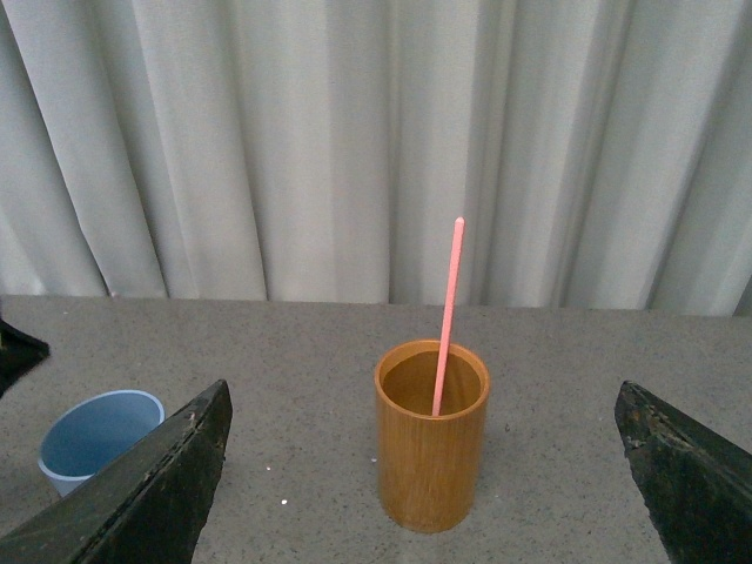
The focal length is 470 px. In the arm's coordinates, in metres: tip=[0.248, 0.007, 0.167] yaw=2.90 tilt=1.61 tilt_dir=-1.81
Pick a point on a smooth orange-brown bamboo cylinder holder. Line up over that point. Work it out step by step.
Smooth orange-brown bamboo cylinder holder: at (429, 455)
Where the gripper would land: below the image
Gap right in the image ≈ 0.020 m
Gap up in the image ≈ 0.147 m
Image right, in the arm's axes = (cos(yaw), sin(yaw)) = (cos(2.90), sin(2.90)) = (-0.971, 0.239)
Image up, in the arm's axes = (-sin(yaw), cos(yaw)) = (-0.239, -0.971)
Move = gap right × image right + gap up × image up = 0.020 × (-0.971, 0.239) + 0.147 × (-0.239, -0.971) = (-0.055, -0.138) m
Target = tip + move = (0.248, 0.007) + (-0.055, -0.138) = (0.193, -0.131) m
Distance to move = √((-0.055)² + (-0.138)²) = 0.149 m
Lined up already (within 0.02 m)? 0.149 ≥ 0.02, so no
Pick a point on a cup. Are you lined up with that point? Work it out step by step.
Cup: at (95, 431)
Where the gripper would land: below the image
Gap right in the image ≈ -0.225 m
Gap up in the image ≈ 0.178 m
Image right, in the arm's axes = (cos(yaw), sin(yaw)) = (cos(2.90), sin(2.90)) = (-0.971, 0.239)
Image up, in the arm's axes = (-sin(yaw), cos(yaw)) = (-0.239, -0.971)
Move = gap right × image right + gap up × image up = -0.225 × (-0.971, 0.239) + 0.178 × (-0.239, -0.971) = (0.176, -0.227) m
Target = tip + move = (0.248, 0.007) + (0.176, -0.227) = (0.424, -0.220) m
Distance to move = √(0.176² + (-0.227)²) = 0.287 m
Lined up (within 0.02 m)? 0.287 ≥ 0.02, so no
